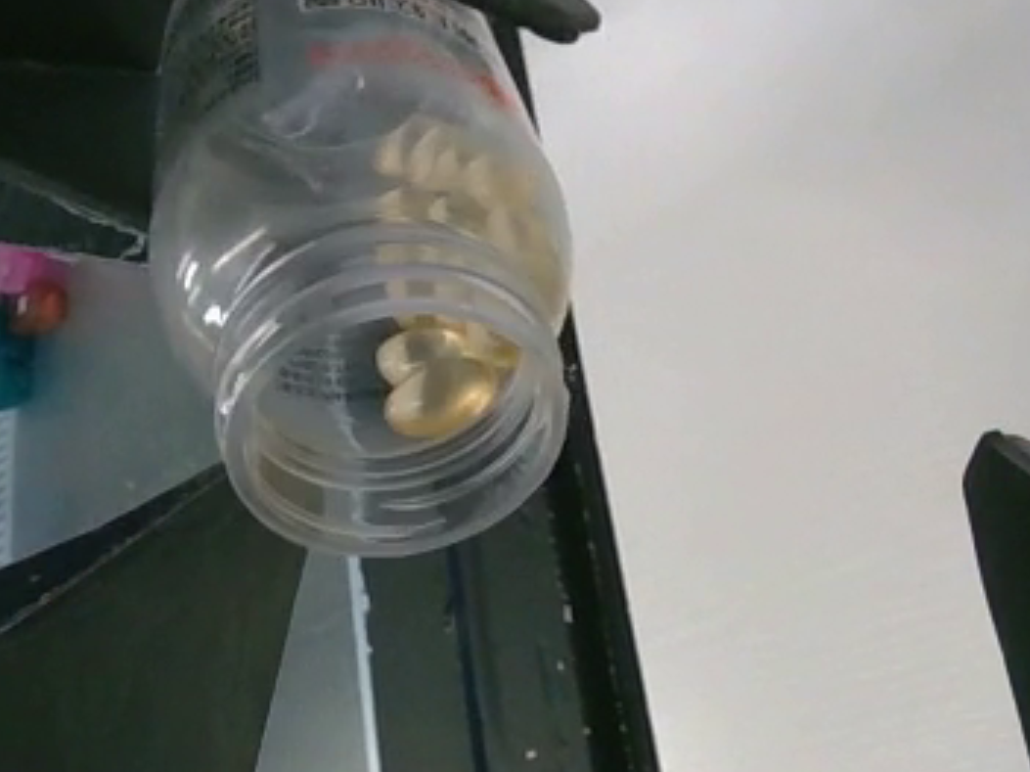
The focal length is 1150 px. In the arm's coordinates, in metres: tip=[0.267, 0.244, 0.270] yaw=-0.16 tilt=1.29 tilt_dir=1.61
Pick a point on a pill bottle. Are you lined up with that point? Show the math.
Pill bottle: at (356, 218)
Going straight down, the gripper lands at: (637, 459)
Error right in the picture ≈ -0.002 m
Error up in the picture ≈ 0.017 m
Picture right, in the arm's axes = (cos(yaw), sin(yaw)) = (cos(-0.16), sin(-0.16)) = (0.987, -0.159)
Picture up, in the arm's axes = (-sin(yaw), cos(yaw)) = (0.159, 0.987)
Move = error right × picture right + error up × picture up = -0.002 × (0.987, -0.159) + 0.017 × (0.159, 0.987) = (0.001, 0.017) m
Target = tip + move = (0.267, 0.244) + (0.001, 0.017) = (0.268, 0.261) m
Length of the move = √(0.001² + 0.017²) = 0.017 m
Lined up (within 0.02 m)? 0.017 < 0.02, so yes
